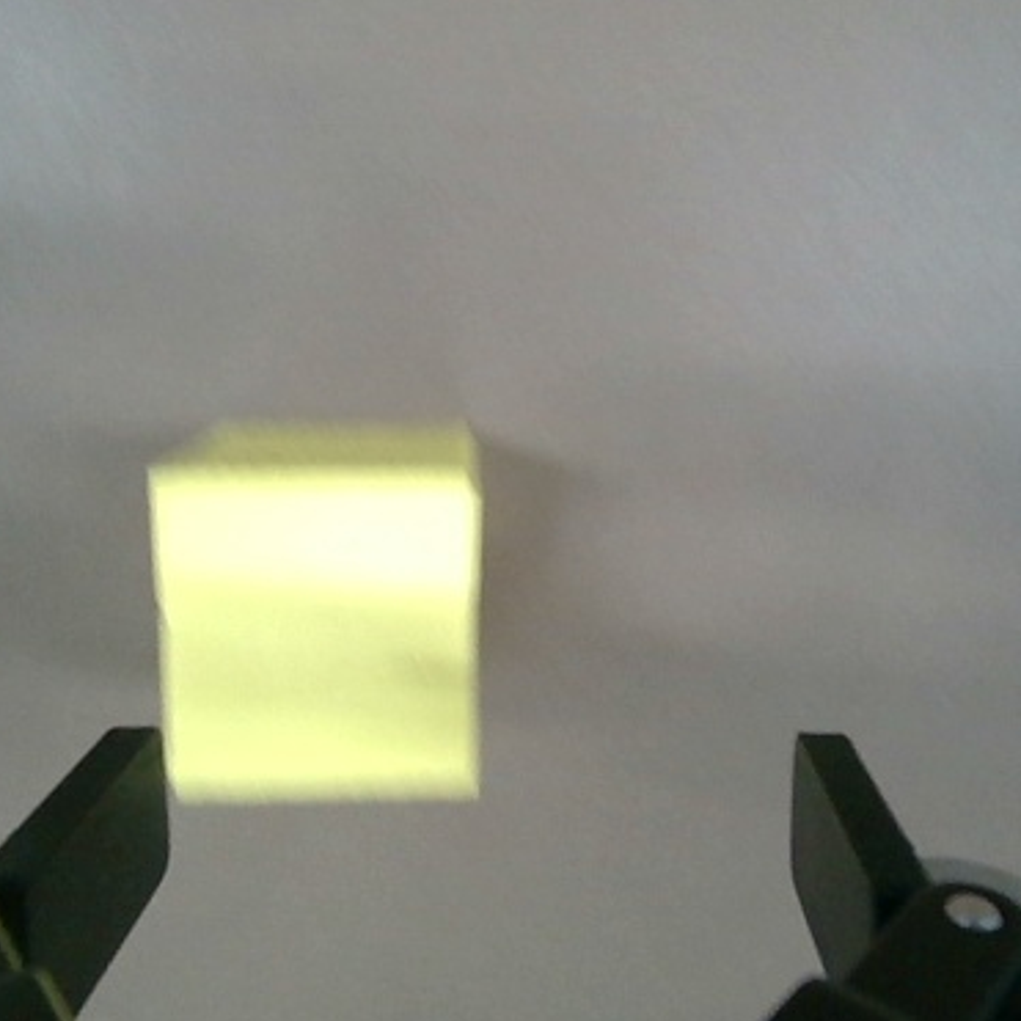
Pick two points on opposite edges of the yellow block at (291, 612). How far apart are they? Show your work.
Real span ≈ 5.9 cm
Opposite edges: (160, 612), (474, 612)
Apparent span = 474 - 160 = 314 px
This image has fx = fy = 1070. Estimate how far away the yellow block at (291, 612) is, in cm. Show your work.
Distance from the camera = focal length · real span / apparent span = 1070 · 5.9 / 314 = 20.1 cm
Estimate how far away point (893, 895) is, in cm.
11.4
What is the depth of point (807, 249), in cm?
26.0
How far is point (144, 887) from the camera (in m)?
0.143
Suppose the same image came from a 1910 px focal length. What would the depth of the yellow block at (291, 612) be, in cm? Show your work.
Distance from the camera = focal length · real span / apparent span = 1910 · 5.9 / 314 = 35.9 cm
